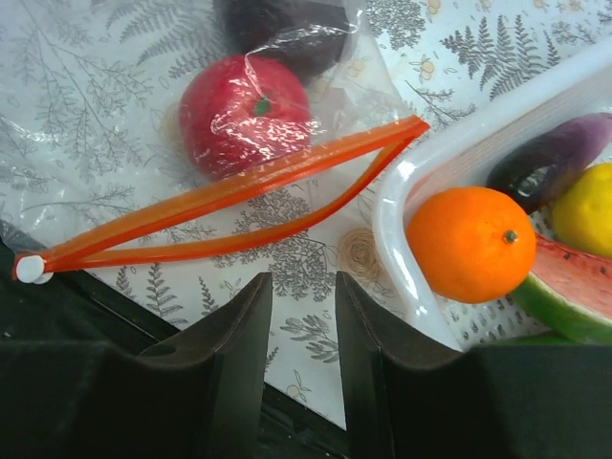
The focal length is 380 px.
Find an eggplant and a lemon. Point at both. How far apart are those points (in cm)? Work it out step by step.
Eggplant: pixel (545, 166), depth ≈ 25.6 cm
Lemon: pixel (583, 210), depth ≈ 26.7 cm
Gap across the image ≈ 4.6 cm
Depth gap = 26.7 - 25.6 = 1.1 cm
Distance = √(gap across the image² + depth gap²) = √(4.6² + 1.1²) = 4.7 cm
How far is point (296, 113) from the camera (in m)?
0.20
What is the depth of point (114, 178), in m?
0.24
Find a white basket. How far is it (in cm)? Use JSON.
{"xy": [549, 93], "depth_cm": 19.2}
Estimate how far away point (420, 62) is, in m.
0.30
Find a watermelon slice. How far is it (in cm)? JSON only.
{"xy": [566, 291], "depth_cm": 23.9}
